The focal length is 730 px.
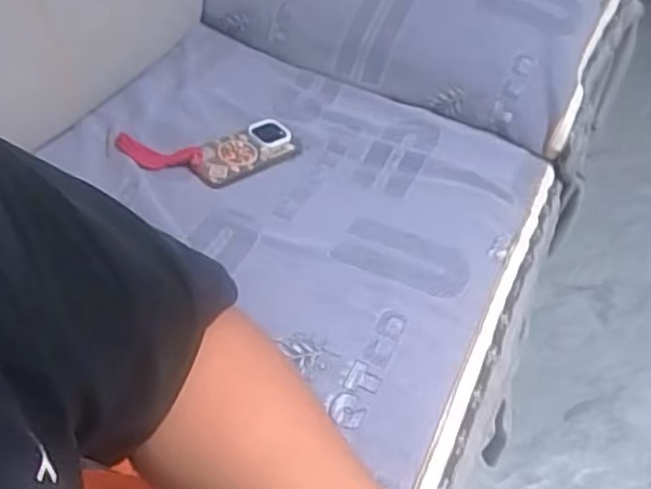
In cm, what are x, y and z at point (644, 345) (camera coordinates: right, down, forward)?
(59.4, 18.8, 141.2)

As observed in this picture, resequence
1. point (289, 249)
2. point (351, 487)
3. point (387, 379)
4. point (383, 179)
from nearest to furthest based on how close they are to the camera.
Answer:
point (351, 487) < point (387, 379) < point (289, 249) < point (383, 179)

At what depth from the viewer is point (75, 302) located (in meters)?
0.279

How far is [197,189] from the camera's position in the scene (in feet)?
2.867

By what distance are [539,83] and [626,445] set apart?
24.55 inches

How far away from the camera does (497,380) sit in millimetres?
766

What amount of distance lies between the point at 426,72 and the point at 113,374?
83.3 centimetres

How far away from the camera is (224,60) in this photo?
1.114 meters

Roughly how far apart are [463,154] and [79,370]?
31.33 inches

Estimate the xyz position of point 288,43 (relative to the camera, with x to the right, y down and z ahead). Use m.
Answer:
(-0.055, -0.303, 1.096)

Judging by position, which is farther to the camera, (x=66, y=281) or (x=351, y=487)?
(x=351, y=487)

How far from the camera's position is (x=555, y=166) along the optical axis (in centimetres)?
103.3

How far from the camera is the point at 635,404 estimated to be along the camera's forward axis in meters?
1.299

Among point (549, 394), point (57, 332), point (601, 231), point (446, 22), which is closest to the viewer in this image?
point (57, 332)

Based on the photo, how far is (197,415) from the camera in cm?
34.6

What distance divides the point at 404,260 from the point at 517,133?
1.019 feet

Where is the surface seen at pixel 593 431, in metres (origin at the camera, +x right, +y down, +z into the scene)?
(0.440, 0.308, 1.238)

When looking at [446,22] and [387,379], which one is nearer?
[387,379]

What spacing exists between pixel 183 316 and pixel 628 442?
1089 millimetres

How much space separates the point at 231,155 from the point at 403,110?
0.276 meters

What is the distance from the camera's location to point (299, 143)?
0.960 metres

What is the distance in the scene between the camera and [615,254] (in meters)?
1.578

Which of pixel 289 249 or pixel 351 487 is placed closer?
pixel 351 487
